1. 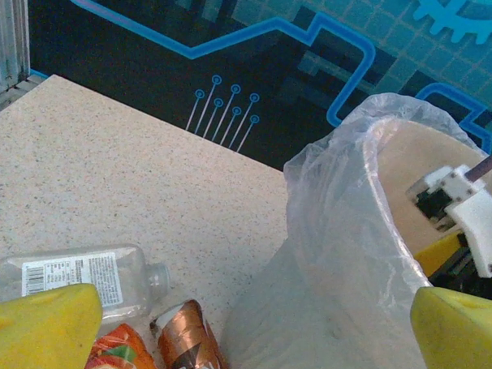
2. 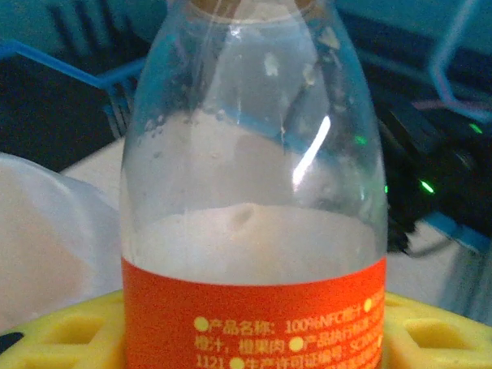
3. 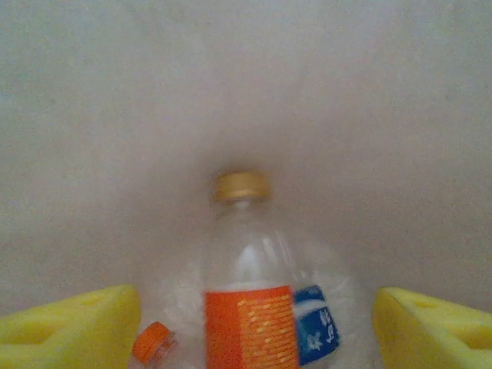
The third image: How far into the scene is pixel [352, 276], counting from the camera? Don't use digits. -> twenty-seven centimetres
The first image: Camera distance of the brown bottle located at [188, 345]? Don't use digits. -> thirty-one centimetres
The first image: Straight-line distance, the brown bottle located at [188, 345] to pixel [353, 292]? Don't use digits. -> twenty-one centimetres
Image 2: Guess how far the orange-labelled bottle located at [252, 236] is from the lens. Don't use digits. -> six centimetres
